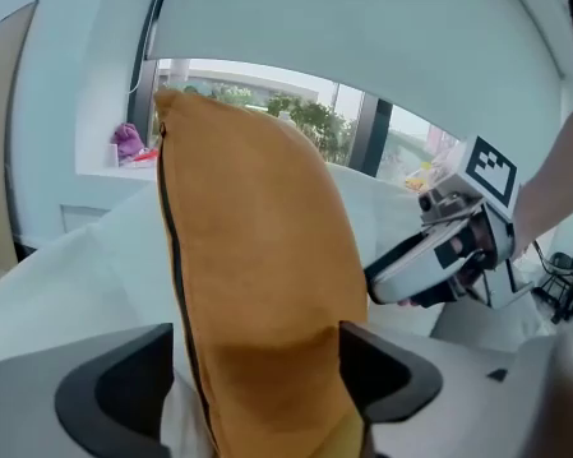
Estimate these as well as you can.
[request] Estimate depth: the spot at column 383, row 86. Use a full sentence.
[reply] The spot at column 383, row 86 sits 58.8 centimetres from the camera.
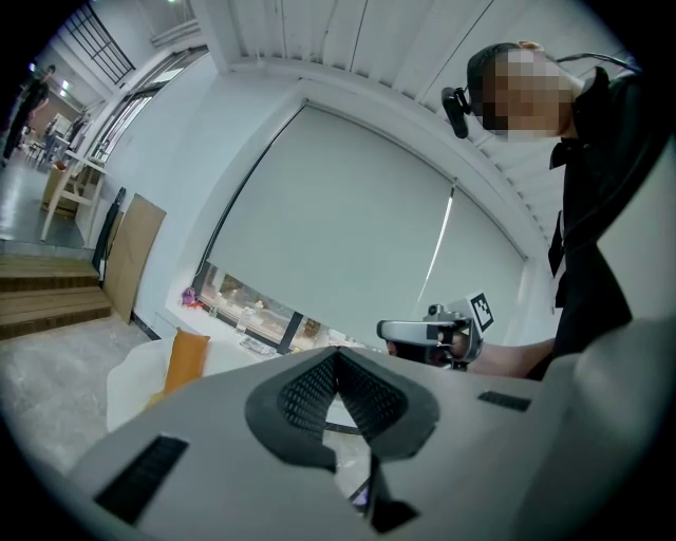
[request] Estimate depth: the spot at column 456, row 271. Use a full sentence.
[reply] The spot at column 456, row 271 sits 128.2 centimetres from the camera.
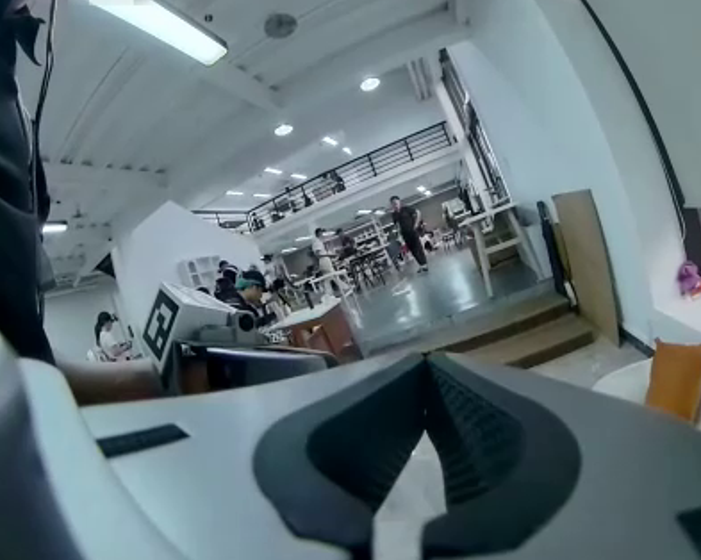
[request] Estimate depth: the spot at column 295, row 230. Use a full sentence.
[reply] The spot at column 295, row 230 sits 395.2 centimetres from the camera.
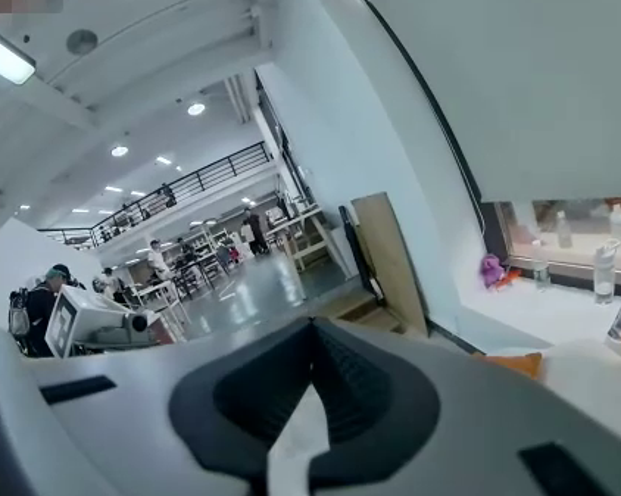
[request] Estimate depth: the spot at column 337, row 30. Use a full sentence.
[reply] The spot at column 337, row 30 sits 72.4 centimetres from the camera.
